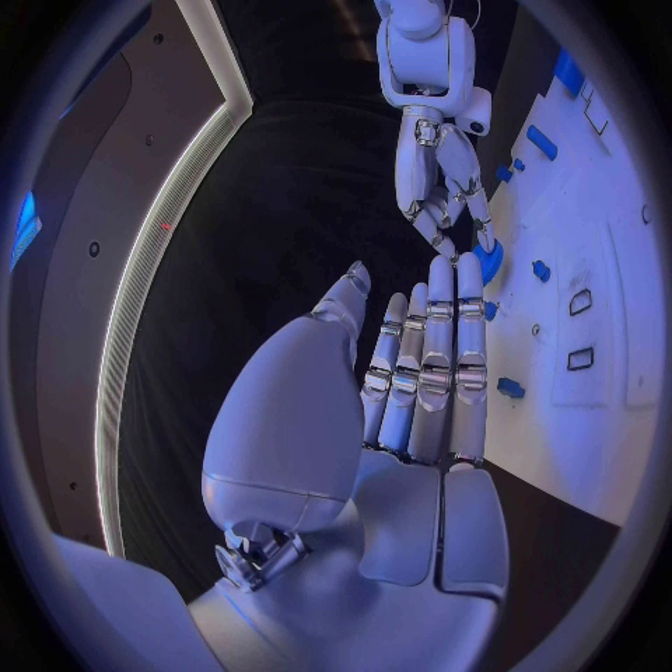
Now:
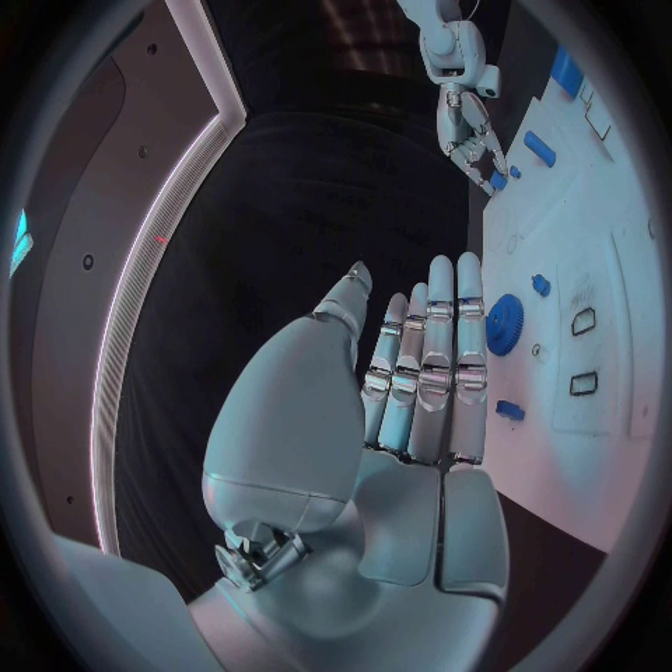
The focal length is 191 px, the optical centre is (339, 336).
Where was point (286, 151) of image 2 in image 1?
[292, 140]
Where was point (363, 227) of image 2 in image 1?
[369, 216]
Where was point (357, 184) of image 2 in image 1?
[364, 173]
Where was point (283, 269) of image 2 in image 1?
[289, 255]
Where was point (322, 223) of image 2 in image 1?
[328, 211]
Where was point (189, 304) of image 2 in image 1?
[195, 290]
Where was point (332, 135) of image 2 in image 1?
[339, 124]
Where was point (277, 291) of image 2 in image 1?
[283, 277]
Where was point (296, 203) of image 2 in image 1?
[302, 191]
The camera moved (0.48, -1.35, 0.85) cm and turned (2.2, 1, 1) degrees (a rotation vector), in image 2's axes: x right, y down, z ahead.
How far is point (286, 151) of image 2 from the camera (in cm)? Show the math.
In image 1: (292, 140)
Lens distortion: too large to triangulate
Estimated depth ≈ 83.3 cm
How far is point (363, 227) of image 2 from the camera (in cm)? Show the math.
In image 1: (369, 216)
Lens distortion: too large to triangulate
Estimated depth ≈ 65.8 cm
